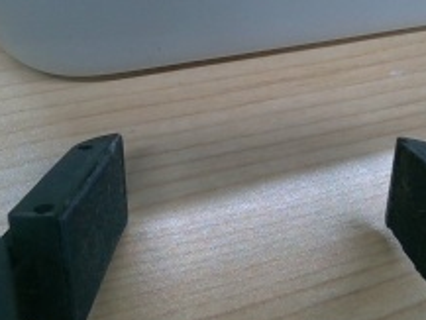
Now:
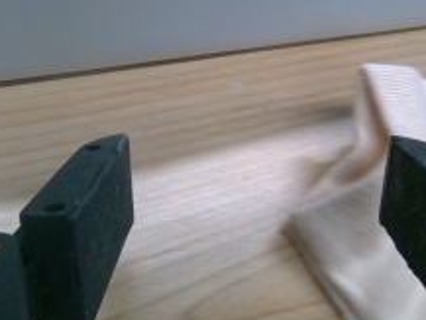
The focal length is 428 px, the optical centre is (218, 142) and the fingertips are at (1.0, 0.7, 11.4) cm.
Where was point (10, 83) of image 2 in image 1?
[143, 73]
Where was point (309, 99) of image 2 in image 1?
out of view
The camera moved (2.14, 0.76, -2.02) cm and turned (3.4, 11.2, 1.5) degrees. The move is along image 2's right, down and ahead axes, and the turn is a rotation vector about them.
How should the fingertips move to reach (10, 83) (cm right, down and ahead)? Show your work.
Match in image 1: (143, 73)
Lens distortion: small
Corrected for the turn = (143, 73) rotated by (-3.4, -11.2, -1.5) degrees = (52, 99)
Parallax in x = 52 - 10 = 42 px
Pixels from centre = 52 - 218 = -166 px
Depth = (focal length * move right - pixels from centre * move ahead) / parallax = (428 * 2.14 - (-166) * (-2.02)) / 42 = (915.92 - 335.32) / 42 = 580.6 / 42 = 13.8 cm
Right of the camera = (x - centre x) * depth / focal length = (10 - 218) * 13.8 / 428 = -6.7 cm
Down from the camera = (y - centre y) * depth / focal length = (83 - 142) * 13.8 / 428 = -1.9 cm
From the fingertips = (right, down, depth) - fingertips = (-6.7, -1.9, 13.8) - (1.0, 0.7, 11.4) = (-7.7, -2.6, 2.4) cm
Is that point where the fingertips would close? no
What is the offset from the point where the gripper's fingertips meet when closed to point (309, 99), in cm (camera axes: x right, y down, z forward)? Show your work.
Match in image 1: out of view, so can't triangulate
Depth ~ 16.9 cm
Right of the camera = (x - centre x) * depth / focal length = (309 - 218) * 16.9 / 428 = 3.6 cm
Down from the camera = (y - centre y) * depth / focal length = (99 - 142) * 16.9 / 428 = -1.7 cm
From the fingertips = (right, down, depth) - fingertips = (3.6, -1.7, 16.9) - (1.0, 0.7, 11.4) = (2.6, -2.4, 5.5) cm
Is that point where the fingertips would close? no
